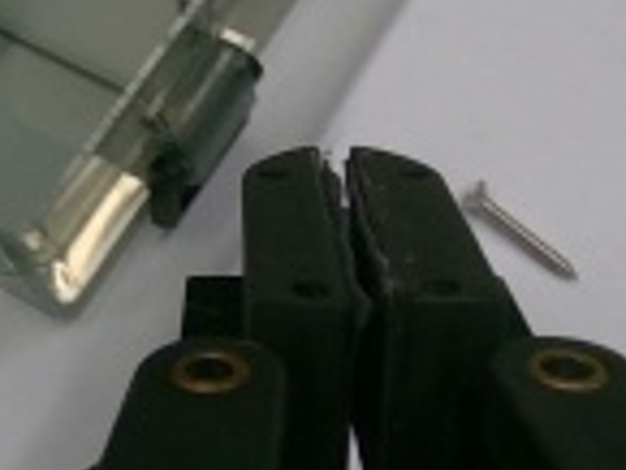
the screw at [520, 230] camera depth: 0.175 metres
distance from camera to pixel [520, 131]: 0.187 metres
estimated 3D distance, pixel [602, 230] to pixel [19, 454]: 0.113 metres
